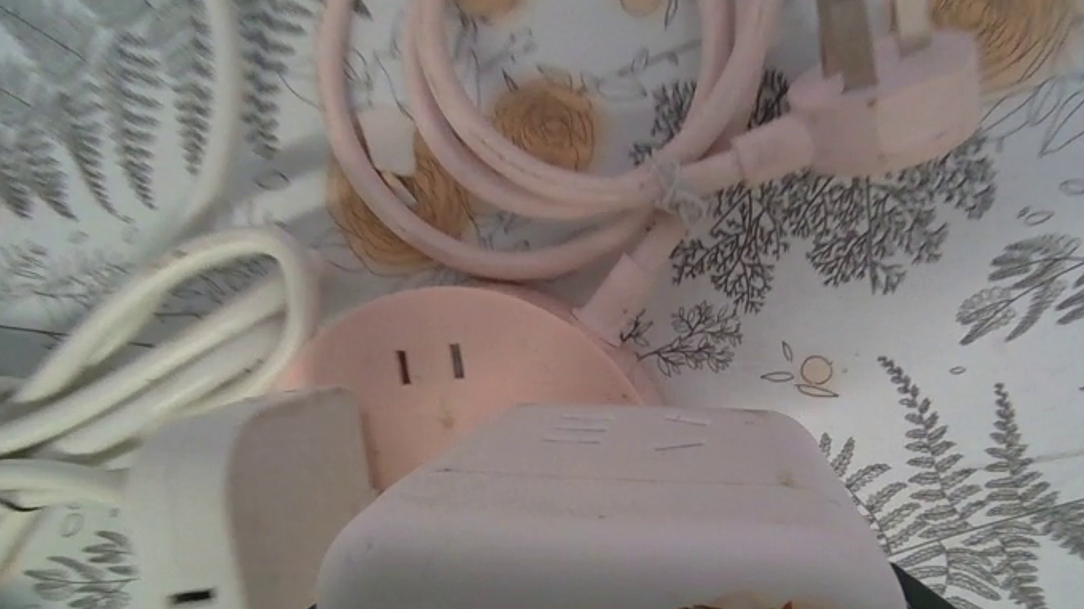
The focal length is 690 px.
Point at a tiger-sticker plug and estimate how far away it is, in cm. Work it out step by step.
Location: (612, 536)
Edges: (321, 573), (893, 573)
Size in pixels = 893 - 321 = 572 px
True size: about 5.8 cm
Depth = focal length * true size / size in pixels = 690 * 5.8 / 572 = 7.0 cm
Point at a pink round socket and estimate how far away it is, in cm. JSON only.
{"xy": [455, 362], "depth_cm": 15.4}
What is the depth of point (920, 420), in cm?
16.8
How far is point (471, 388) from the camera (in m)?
0.155
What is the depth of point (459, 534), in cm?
6.9
